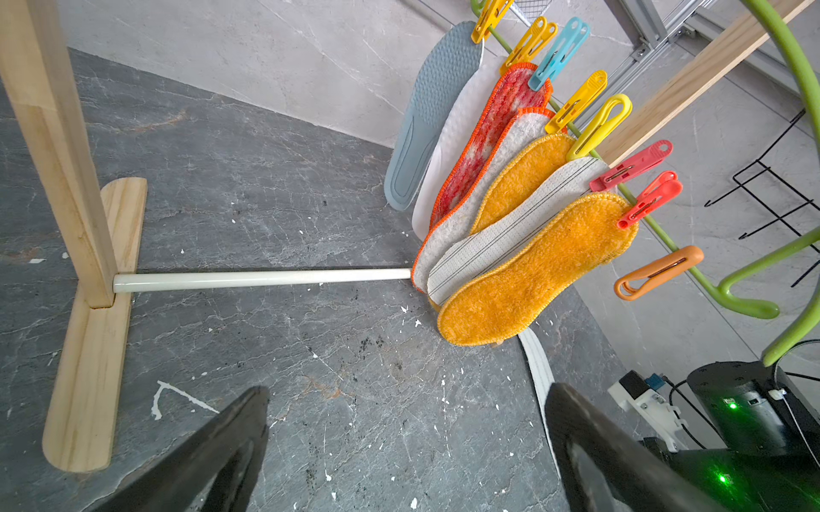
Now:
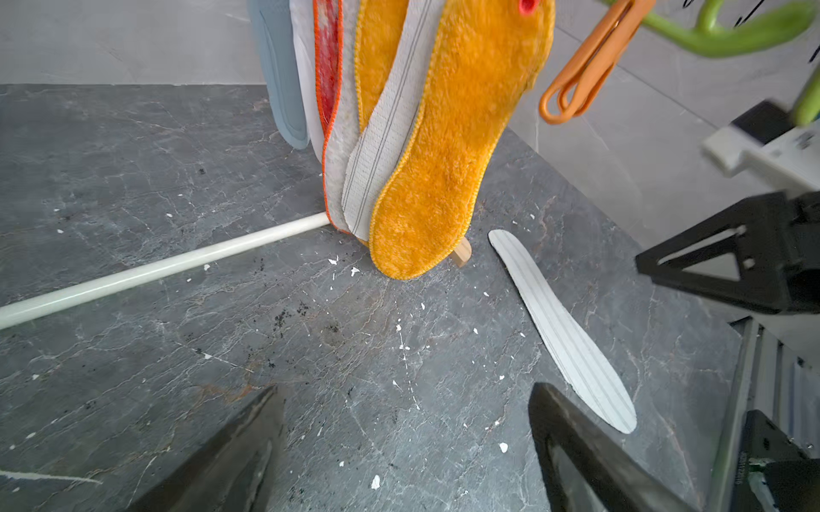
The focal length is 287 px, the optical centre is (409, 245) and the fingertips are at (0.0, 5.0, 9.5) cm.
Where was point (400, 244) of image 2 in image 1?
[467, 319]
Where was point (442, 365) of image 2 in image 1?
[470, 427]
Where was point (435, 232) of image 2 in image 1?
[500, 322]
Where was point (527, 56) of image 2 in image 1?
[611, 247]
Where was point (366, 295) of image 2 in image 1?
[424, 346]
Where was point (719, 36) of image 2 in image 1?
[730, 298]
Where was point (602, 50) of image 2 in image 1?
[665, 273]
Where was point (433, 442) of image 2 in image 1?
[456, 488]
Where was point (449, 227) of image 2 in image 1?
[513, 323]
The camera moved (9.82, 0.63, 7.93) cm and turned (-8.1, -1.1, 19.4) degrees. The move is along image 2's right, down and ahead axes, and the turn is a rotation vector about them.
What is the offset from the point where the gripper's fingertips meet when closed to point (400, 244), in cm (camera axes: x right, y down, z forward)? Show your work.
In image 1: (467, 319)
Lens distortion: small
With the camera's turn undone = (467, 319) rotated by (8.1, 1.1, -19.4) degrees = (486, 254)
Shift in x = 486 - 400 = 86 px
Pixels from centre = 486 - 409 = 77 px
Depth = (focal length * move right - pixels from centre * move ahead) / shift = (287 * 9.82 - 77 * 7.93) / 86 = (2818.34 - 610.61) / 86 = 2207.73 / 86 = 25.7 cm
Right of the camera = (x - centre x) * depth / focal length = (400 - 409) * 25.7 / 287 = -0.8 cm
Down from the camera = (y - centre y) * depth / focal length = (244 - 245) * 25.7 / 287 = -0.1 cm
Offset = (right, down, depth) - fingertips = (-0.8, -0.1, 25.7) - (0.0, 5.0, 9.5) = (-0.8, -5.1, 16.2) cm
Between the fingers? no
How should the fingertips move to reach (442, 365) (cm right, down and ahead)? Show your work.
In image 1: (470, 427)
Lens distortion: small
With the camera's turn undone = (470, 427) rotated by (8.1, 1.1, -19.4) degrees = (518, 347)
Shift in x = 518 - 442 = 76 px
Pixels from centre = 518 - 409 = 109 px
Depth = (focal length * move right - pixels from centre * move ahead) / shift = (287 * 9.82 - 109 * 7.93) / 76 = (2818.34 - 864.37) / 76 = 1953.97 / 76 = 25.7 cm
Right of the camera: about 3.0 cm
Down from the camera: about 10.2 cm
Offset = (right, down, depth) - fingertips = (3.0, 10.2, 25.7) - (0.0, 5.0, 9.5) = (3.0, 5.2, 16.2) cm
Between the fingers? no
